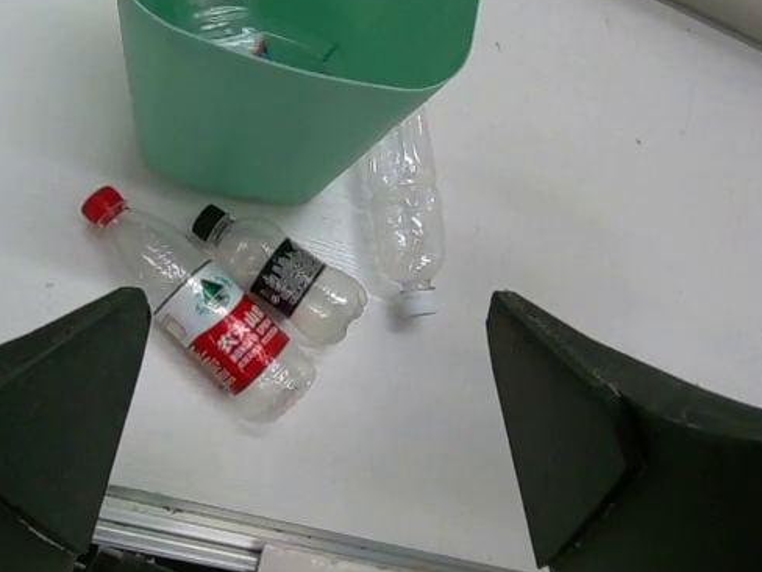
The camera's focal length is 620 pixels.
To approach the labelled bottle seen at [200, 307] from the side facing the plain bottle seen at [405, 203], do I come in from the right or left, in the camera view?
Right
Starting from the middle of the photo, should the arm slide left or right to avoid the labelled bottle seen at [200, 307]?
Right
